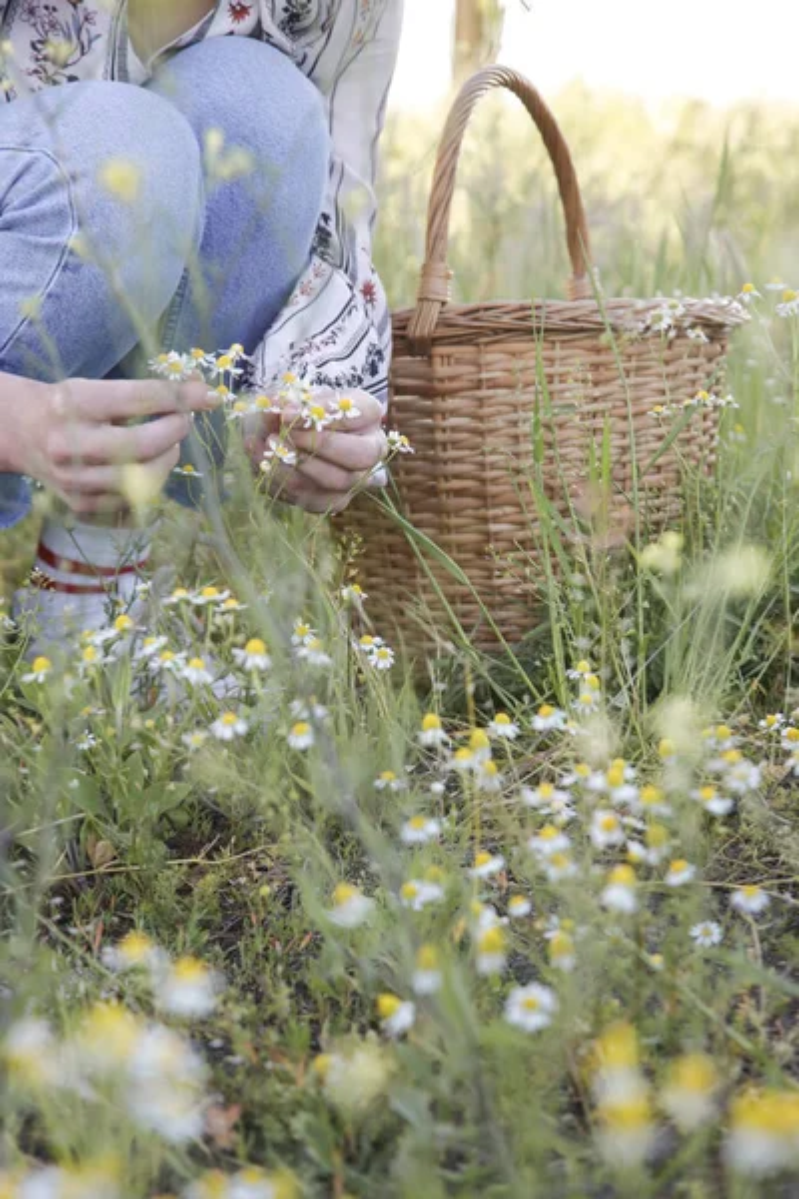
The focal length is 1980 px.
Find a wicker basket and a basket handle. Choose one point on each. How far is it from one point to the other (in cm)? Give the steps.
Wicker basket: at (522, 406), depth: about 143.9 cm
Basket handle: at (448, 186), depth: about 143.0 cm
Difference in the image plane: about 16.7 cm
Depth difference = 143.9 - 143.0 = 0.9 cm
Distance = sqrt(difference in the image plane^2 + depth difference^2) = sqrt(16.7^2 + 0.9^2) = 16.7 cm
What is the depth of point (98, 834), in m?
1.198
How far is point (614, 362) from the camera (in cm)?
145.0
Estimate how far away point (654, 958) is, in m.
0.994
